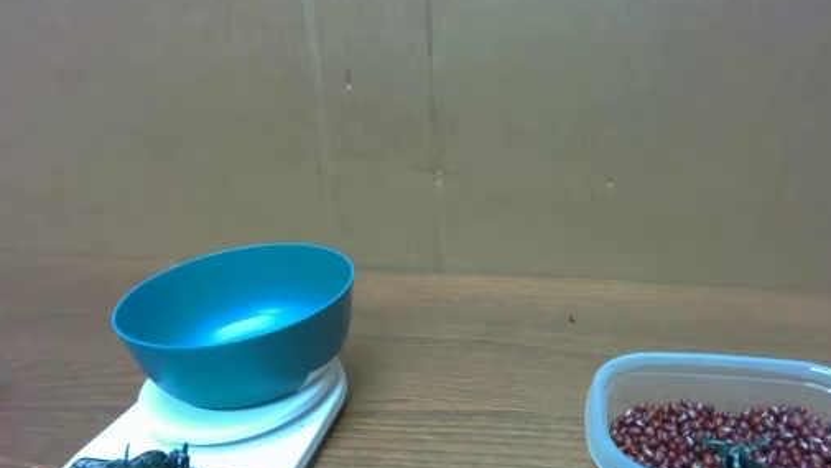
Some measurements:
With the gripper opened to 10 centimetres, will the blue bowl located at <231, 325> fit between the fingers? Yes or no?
No
